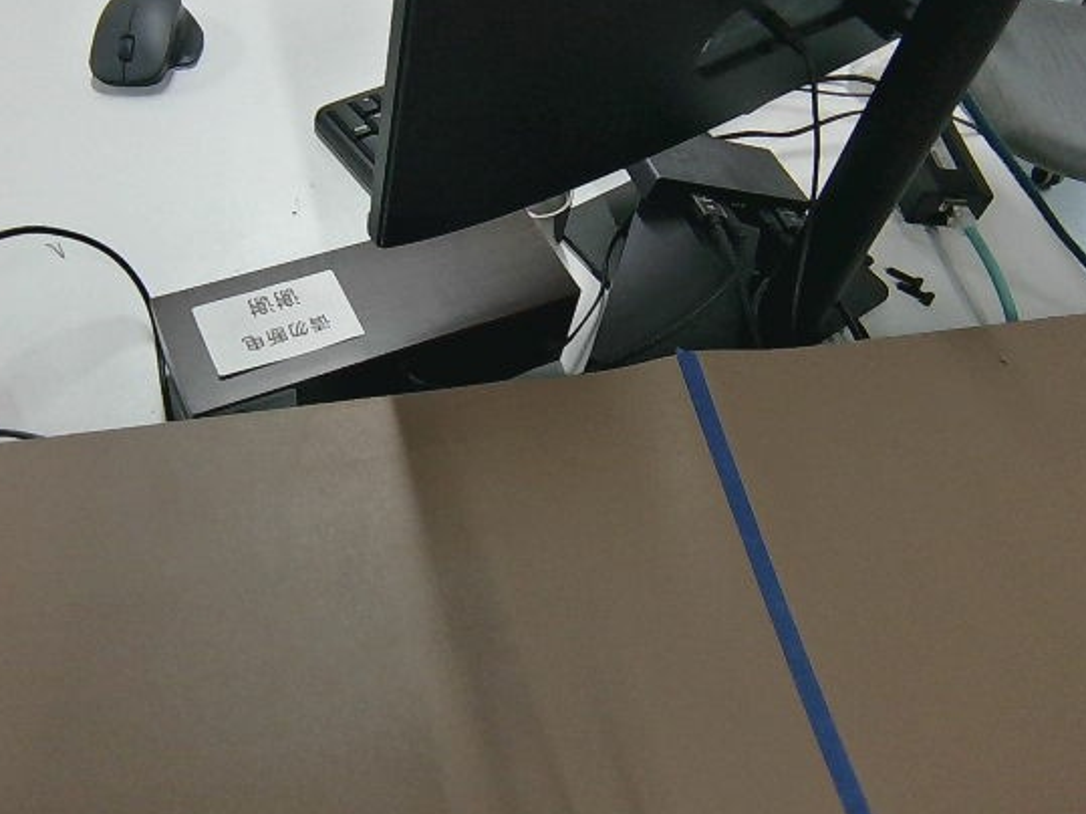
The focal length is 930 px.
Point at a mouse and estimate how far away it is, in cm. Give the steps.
Position in the image: (146, 35)
Endpoints: (93, 35), (202, 35)
Apparent span = 202 - 93 = 109 px
Actual span ~ 7.9 cm
Distance = focal length * actual span / apparent span = 930 * 7.9 / 109 = 67.4 cm
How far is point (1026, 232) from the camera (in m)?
0.724
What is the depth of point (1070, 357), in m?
0.507
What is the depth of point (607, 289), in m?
0.629
